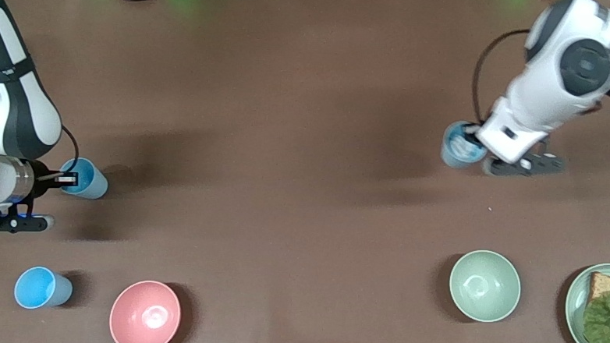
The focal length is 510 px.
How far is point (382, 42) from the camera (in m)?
1.217
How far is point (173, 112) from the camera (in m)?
1.170
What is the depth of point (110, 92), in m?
1.196
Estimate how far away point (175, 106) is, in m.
1.182
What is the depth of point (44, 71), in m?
1.212
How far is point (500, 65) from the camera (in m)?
1.194
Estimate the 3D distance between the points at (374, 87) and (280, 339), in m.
0.580
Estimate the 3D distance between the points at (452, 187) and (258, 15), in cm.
62.3
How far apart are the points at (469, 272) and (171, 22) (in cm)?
90.0
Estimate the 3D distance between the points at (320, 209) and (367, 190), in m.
0.107
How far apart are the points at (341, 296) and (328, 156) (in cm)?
29.9
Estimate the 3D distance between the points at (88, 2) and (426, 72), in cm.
85.0
